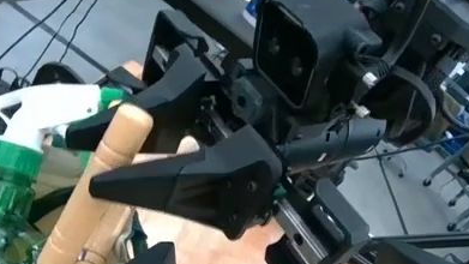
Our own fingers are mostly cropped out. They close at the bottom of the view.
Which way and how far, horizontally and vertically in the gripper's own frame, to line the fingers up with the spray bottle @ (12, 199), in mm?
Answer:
Left by 142 millimeters; down by 30 millimeters.
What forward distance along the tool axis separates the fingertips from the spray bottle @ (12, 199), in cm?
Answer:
About 11.3 centimeters.
